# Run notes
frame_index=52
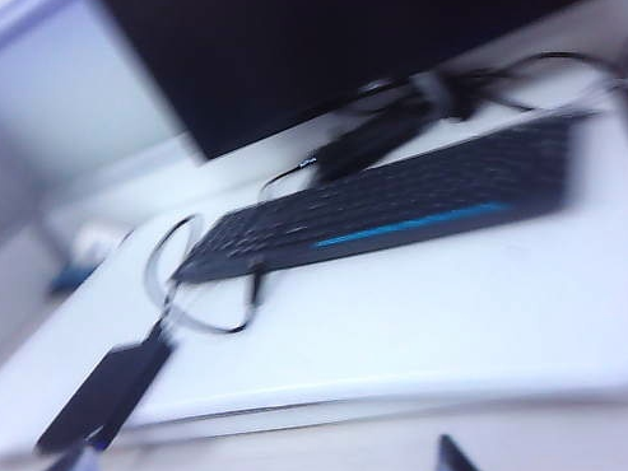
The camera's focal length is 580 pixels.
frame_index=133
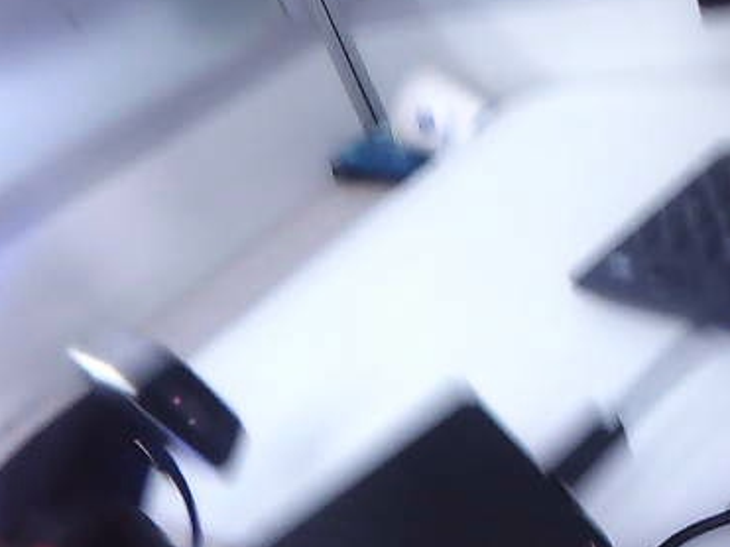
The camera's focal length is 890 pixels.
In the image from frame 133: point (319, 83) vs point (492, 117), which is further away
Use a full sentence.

Seen from the camera, of point (319, 83) and point (492, 117) the further one is point (319, 83).

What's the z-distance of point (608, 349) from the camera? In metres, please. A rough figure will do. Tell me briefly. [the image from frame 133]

Point (608, 349) is at a depth of 0.42 m.

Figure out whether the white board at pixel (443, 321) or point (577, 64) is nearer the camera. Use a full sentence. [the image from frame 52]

Depth-wise, of point (577, 64) and the white board at pixel (443, 321), the nearer is the white board at pixel (443, 321).

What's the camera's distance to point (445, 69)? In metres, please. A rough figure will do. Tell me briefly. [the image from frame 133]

The image puts point (445, 69) at a depth of 0.82 m.

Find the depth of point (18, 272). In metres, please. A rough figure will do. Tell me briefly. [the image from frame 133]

Point (18, 272) is at a depth of 0.74 m.

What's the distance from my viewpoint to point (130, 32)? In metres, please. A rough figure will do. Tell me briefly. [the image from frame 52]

The distance from the camera to point (130, 32) is 0.69 m.

